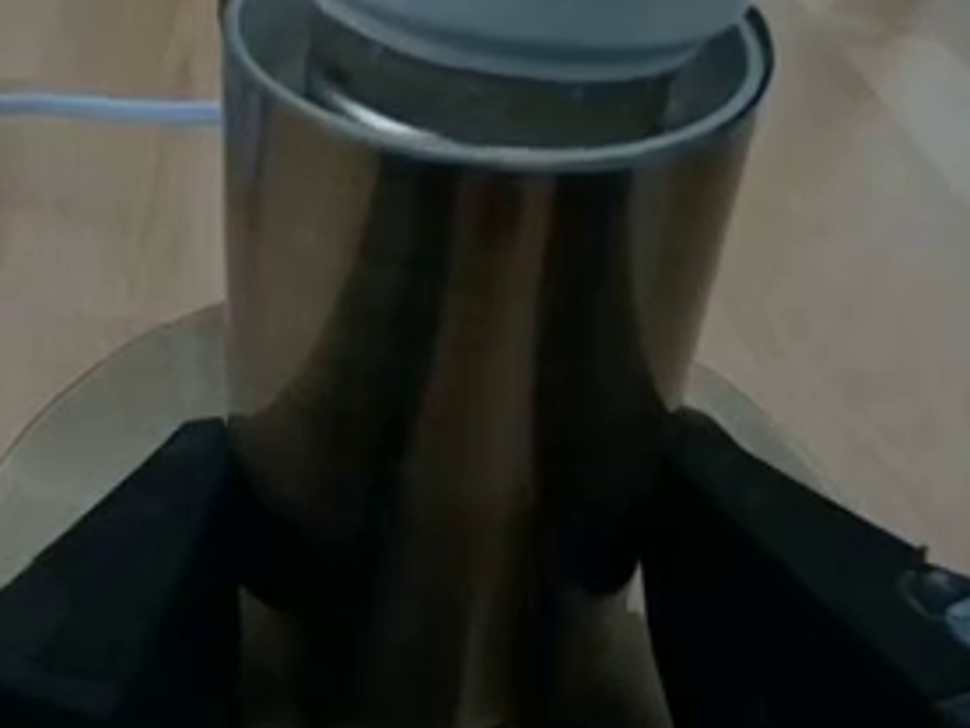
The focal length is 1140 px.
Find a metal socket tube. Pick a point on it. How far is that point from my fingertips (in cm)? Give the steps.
Where the fingertips would meet: pixel (445, 471), depth ~ 11.0 cm
Metal socket tube: pixel (467, 278), depth ~ 7.0 cm
Forward = object depth - fingertip depth = 7.0 - 11.0 = -4.0 cm
Right of the fingertips ~ -0.2 cm
Down from the fingertips ~ -1.9 cm
Distance = sqrt(forward**2 + right**2 + down**2) = sqrt((-4.0)**2 + (-0.2)**2 + (-1.9)**2) = 4.4 cm
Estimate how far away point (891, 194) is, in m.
0.317
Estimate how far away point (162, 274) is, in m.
0.264
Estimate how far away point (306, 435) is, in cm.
8.3
